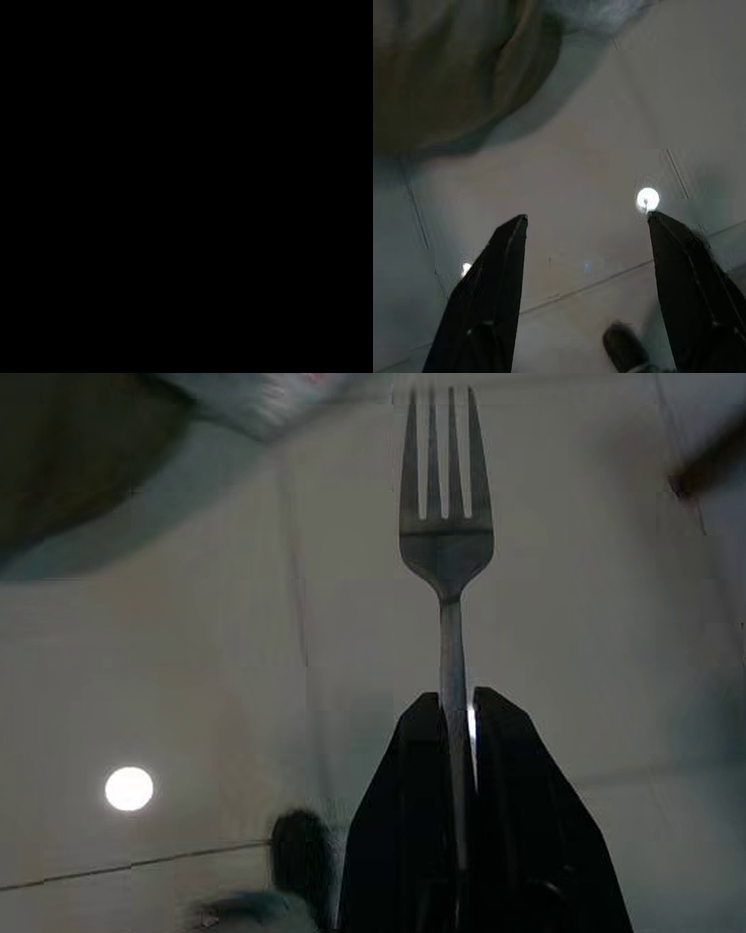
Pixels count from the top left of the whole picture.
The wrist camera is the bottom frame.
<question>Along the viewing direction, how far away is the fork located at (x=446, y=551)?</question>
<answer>The depth is 0.133m.</answer>
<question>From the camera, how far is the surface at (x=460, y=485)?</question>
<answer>The depth is 0.149m.</answer>
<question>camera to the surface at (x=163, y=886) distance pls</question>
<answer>The camera is 0.655m from the surface at (x=163, y=886).</answer>
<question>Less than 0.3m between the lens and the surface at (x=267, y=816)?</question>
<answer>no</answer>
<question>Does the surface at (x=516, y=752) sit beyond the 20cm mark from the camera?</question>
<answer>no</answer>
